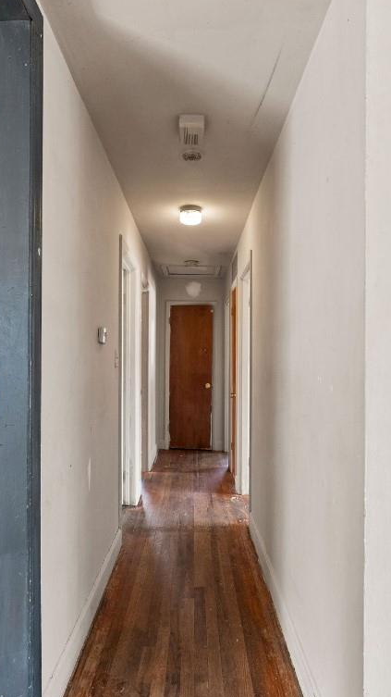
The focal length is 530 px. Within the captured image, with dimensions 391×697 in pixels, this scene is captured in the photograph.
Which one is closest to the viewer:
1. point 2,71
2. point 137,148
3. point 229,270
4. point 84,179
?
point 2,71

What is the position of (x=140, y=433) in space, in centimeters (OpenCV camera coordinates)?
(-50, 79, 487)

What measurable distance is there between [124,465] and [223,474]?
1658 mm

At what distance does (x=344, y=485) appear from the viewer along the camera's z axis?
1.49 m

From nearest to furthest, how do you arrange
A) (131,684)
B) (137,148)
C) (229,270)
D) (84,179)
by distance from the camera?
(131,684), (84,179), (137,148), (229,270)

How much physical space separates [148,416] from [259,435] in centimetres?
255

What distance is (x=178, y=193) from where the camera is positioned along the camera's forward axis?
12.0 feet

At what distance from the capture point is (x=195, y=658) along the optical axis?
2134 millimetres

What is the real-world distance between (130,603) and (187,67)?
2451 mm

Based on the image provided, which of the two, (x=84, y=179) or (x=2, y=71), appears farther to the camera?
(x=84, y=179)

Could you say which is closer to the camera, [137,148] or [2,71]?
[2,71]

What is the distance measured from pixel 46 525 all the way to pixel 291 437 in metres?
1.07

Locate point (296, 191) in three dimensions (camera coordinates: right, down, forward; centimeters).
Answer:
(42, -66, 228)

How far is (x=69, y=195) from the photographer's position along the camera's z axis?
2118mm

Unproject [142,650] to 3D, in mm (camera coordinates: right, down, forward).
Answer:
(-224, 1280, 2192)

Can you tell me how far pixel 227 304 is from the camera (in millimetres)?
6629

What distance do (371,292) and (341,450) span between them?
1.56ft

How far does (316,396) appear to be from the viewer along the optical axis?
6.04 feet

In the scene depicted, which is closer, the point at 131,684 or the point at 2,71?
the point at 2,71

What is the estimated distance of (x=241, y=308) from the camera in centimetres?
484

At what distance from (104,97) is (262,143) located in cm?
88

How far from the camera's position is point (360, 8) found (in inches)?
56.3

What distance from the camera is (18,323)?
5.20 ft
